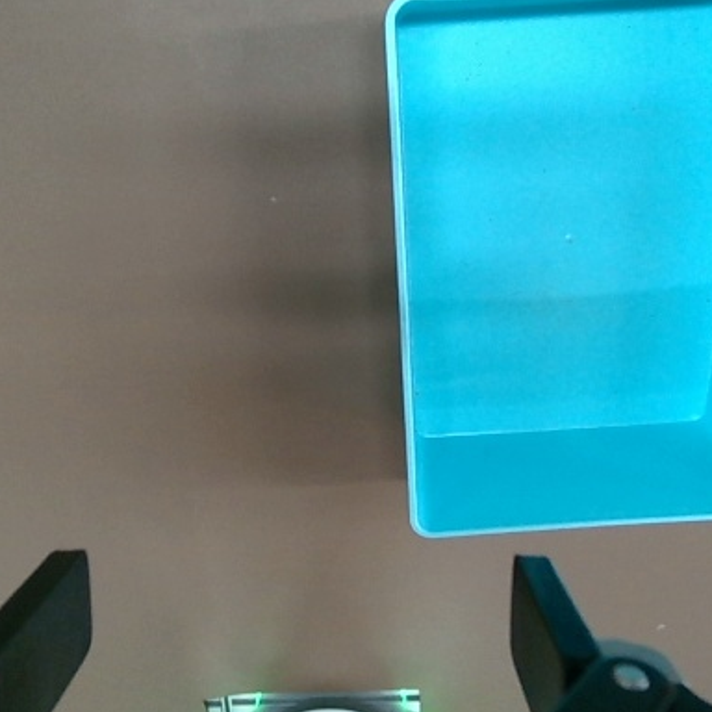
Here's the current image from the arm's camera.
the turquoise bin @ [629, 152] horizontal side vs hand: Right.
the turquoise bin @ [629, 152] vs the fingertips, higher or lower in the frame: Higher.
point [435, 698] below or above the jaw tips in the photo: Below.
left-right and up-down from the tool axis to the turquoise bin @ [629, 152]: 0.190m to the right and 0.127m up.
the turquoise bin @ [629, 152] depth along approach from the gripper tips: 0.310m.
